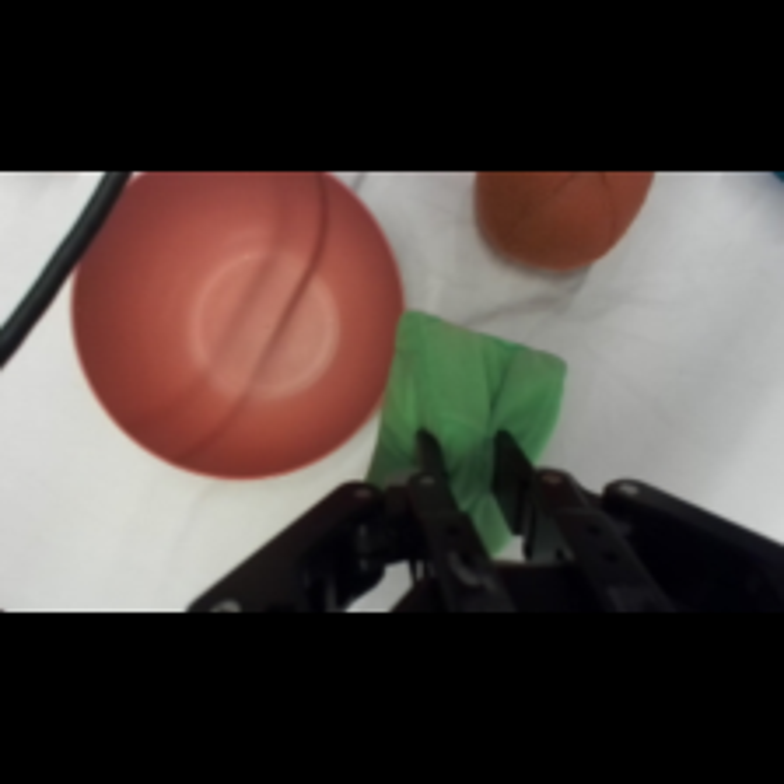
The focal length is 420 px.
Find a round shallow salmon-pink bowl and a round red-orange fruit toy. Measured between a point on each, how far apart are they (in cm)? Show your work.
Round shallow salmon-pink bowl: at (236, 323), depth ≈ 28.0 cm
Round red-orange fruit toy: at (561, 222), depth ≈ 21.7 cm
Difference across the image ≈ 19.5 cm
Depth difference = 28.0 - 21.7 = 6.3 cm
Total distance = √(difference across the image² + depth difference²) = √(19.5² + 6.3²) = 20.5 cm
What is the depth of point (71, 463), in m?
0.289
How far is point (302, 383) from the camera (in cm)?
28.2
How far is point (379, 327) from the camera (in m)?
0.253
